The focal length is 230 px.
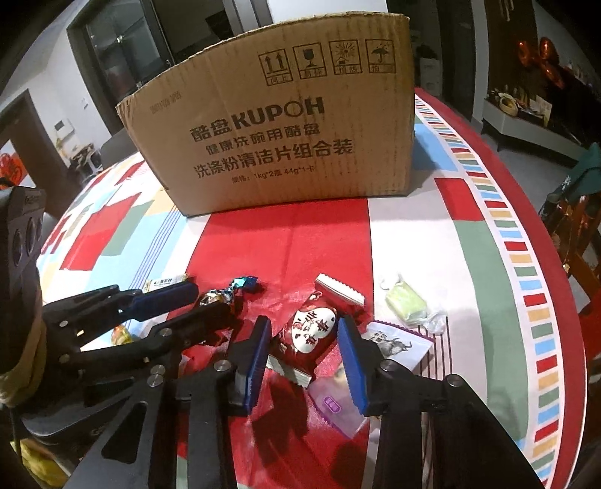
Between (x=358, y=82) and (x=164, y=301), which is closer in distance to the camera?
(x=358, y=82)

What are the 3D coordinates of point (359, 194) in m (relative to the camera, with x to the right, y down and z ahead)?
(0.048, -0.056, 0.191)

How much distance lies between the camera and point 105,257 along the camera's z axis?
24.8 cm

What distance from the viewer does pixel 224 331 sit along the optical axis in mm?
148

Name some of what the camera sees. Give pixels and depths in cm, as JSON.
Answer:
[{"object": "red heart-printed snack packet", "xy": [313, 331], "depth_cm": 11.6}]

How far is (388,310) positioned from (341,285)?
34mm

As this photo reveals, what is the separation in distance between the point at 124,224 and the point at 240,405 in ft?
1.179

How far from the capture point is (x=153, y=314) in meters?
0.132

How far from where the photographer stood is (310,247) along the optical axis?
17.5cm

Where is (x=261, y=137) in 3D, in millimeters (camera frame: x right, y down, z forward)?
(-31, -89, 151)

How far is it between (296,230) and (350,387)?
0.436 feet

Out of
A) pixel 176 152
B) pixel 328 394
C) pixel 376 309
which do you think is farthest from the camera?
pixel 176 152

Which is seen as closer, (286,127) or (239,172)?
(286,127)

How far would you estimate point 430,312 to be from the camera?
121 millimetres

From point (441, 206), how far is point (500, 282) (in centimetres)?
8.4

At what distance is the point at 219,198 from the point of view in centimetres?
20.8

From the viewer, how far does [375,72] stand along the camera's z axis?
0.334ft

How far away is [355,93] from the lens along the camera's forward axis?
0.116 m
